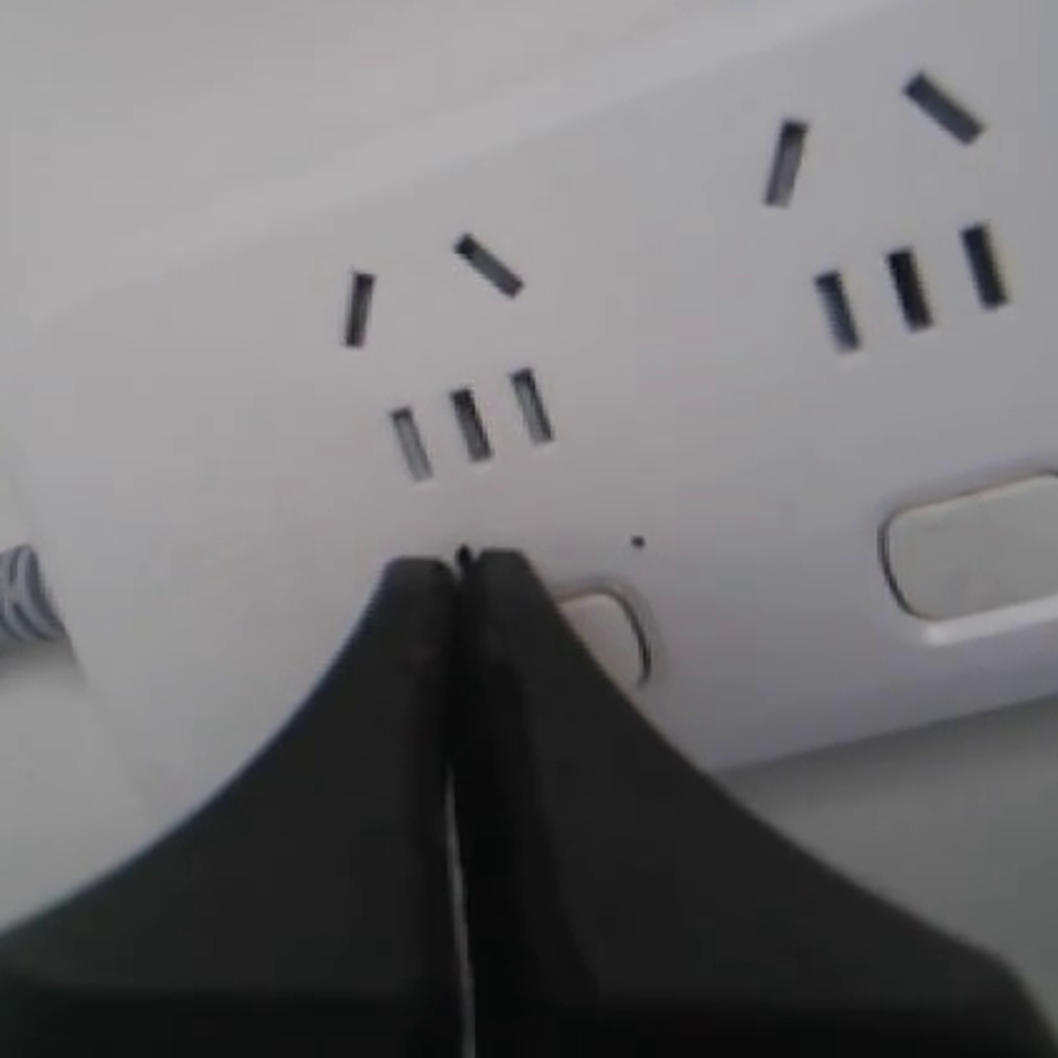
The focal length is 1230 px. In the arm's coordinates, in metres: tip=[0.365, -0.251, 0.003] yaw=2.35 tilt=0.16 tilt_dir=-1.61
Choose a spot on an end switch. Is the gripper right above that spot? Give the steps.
End switch: pixel (611, 634)
Where the gripper would land: (474, 584)
Gap right in the picture ≈ 0.016 m
Gap up in the picture ≈ 0.005 m (measured in the arm's xy plane; from this camera angle, the point appears below the landing spot)
Picture right, in the arm's axes = (cos(yaw), sin(yaw)) = (cos(2.35), sin(2.35)) = (-0.703, 0.711)
Picture up, in the arm's axes = (-sin(yaw), cos(yaw)) = (-0.711, -0.703)
Move = gap right * picture right + gap up * picture up = 0.016 * (-0.703, 0.711) + 0.005 * (-0.711, -0.703) = (-0.015, 0.008) m
Target = tip + move = (0.365, -0.251) + (-0.015, 0.008) = (0.350, -0.243) m
Distance to move = sqrt((-0.015)^2 + 0.008^2) = 0.017 m
Lined up (within 0.02 m)? 0.017 < 0.02, so yes
